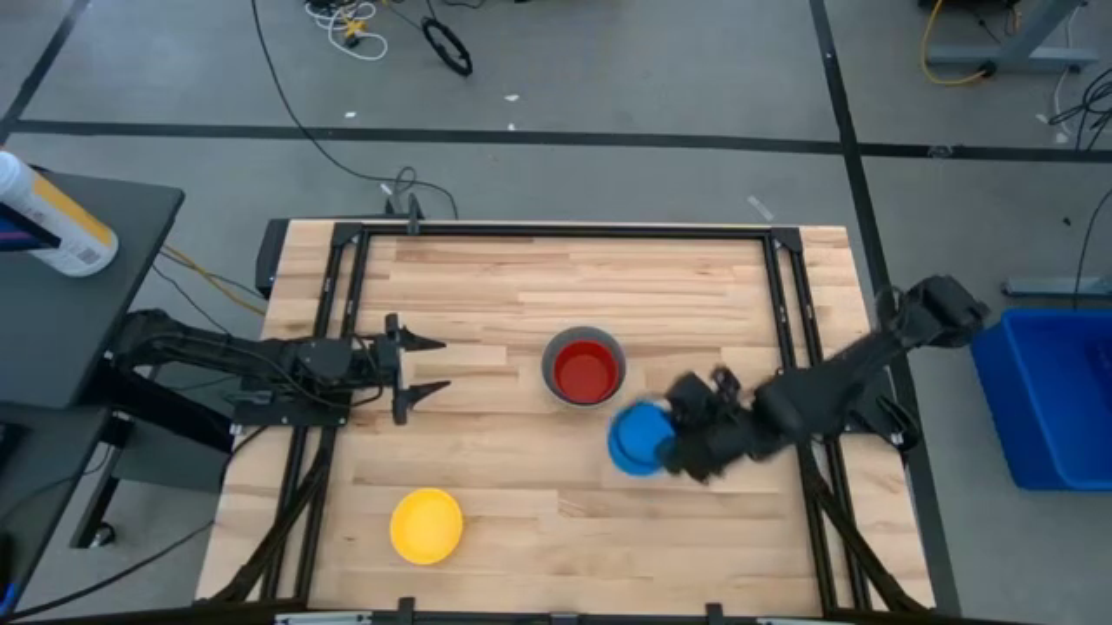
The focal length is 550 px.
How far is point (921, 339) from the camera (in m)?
0.637
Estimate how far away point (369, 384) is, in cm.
88.5
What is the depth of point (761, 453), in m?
0.679
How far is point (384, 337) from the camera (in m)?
0.852
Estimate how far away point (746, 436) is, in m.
0.688
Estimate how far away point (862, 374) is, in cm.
65.0
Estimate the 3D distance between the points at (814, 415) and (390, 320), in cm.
64.7
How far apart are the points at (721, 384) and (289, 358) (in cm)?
66.1
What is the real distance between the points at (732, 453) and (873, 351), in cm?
20.5
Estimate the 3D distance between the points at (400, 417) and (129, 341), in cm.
43.3
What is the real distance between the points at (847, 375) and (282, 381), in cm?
78.4
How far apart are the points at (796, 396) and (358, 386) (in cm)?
64.1
